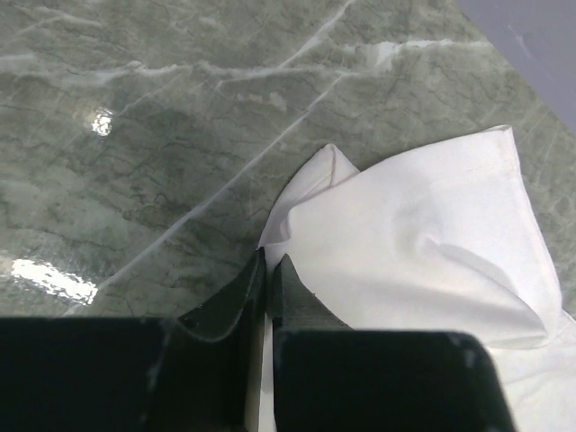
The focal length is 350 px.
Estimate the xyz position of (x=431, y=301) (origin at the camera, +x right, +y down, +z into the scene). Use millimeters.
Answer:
(78, 45, 188)

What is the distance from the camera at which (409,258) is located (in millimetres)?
179

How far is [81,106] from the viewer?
0.407 feet

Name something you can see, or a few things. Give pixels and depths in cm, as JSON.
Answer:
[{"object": "worktop", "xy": [136, 135], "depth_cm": 13.2}, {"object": "white tee", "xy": [423, 244], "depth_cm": 18.0}]

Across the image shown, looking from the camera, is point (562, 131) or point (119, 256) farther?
point (562, 131)

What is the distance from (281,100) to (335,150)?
0.108ft

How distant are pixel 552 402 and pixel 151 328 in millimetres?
325

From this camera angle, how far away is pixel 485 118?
18.7 centimetres

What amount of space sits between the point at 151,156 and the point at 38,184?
0.040 metres

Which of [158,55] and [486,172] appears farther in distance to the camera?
[486,172]

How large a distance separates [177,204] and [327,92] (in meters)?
0.080

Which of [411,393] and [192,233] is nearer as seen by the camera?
[411,393]

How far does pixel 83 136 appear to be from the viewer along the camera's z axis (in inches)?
4.97

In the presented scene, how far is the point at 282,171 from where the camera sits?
15.4 cm

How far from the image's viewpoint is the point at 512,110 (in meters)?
0.192

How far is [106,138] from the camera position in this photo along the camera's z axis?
12.9cm

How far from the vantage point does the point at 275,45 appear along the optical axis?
142 millimetres

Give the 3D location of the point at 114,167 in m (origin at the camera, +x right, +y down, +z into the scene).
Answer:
(-0.065, -0.019, 0.132)
